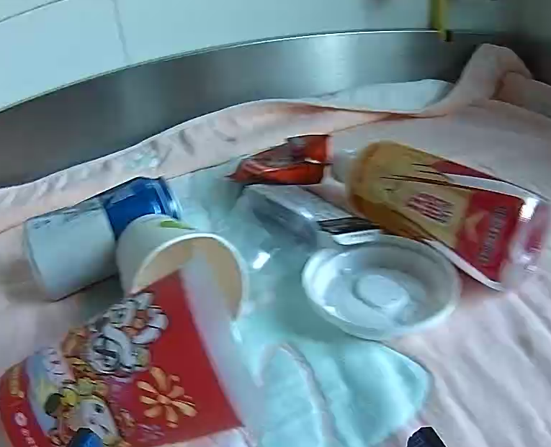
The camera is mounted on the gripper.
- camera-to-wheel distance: no wheel visible
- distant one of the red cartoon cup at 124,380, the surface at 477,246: the surface at 477,246
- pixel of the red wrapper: 286,160
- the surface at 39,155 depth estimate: 46.9 cm
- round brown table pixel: round brown table not found
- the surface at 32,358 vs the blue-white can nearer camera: the surface at 32,358
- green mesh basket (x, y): no green mesh basket in this image
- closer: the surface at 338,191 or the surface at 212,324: the surface at 212,324
